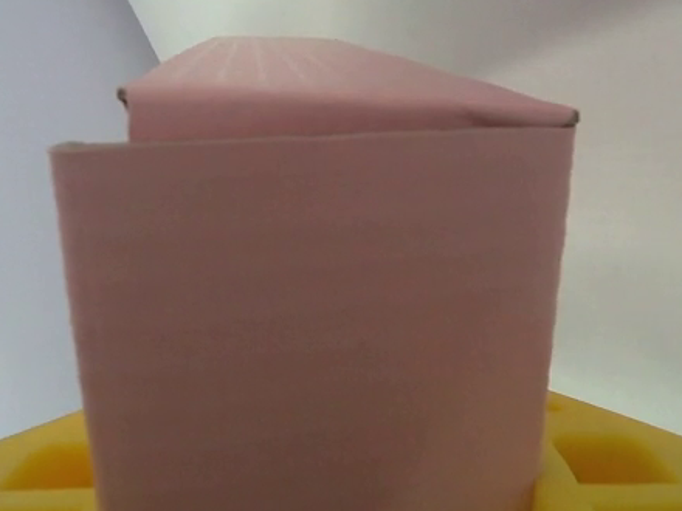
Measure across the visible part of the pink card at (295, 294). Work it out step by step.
Actual size ≈ 4.5 cm
Edge pixels: (70, 294), (555, 294)
Size in the image = 555 − 70 = 485 px
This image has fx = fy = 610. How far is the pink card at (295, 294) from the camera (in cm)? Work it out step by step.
Depth = focal length × actual size / size in the image = 610 × 4.5 / 485 = 5.7 cm
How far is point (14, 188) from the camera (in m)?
0.731
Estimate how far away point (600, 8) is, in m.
0.155
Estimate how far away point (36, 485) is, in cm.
6.8
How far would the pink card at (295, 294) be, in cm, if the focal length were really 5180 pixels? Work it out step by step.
Depth = focal length × actual size / size in the image = 5180 × 4.5 / 485 = 48.1 cm
